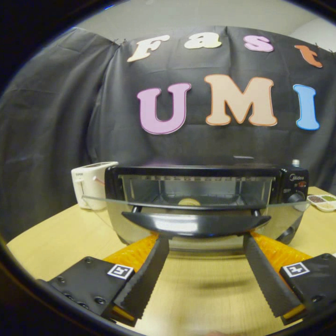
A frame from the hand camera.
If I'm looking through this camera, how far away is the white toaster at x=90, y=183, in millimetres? Looks like 458 mm.
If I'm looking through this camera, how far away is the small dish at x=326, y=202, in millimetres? Looks like 318 mm.
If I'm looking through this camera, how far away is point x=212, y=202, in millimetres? Looks like 398 mm.
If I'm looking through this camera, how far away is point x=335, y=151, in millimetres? Looks like 474 mm.
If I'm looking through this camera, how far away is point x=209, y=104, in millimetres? Looks like 653 mm.
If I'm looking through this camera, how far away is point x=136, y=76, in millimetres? Looks like 742 mm.
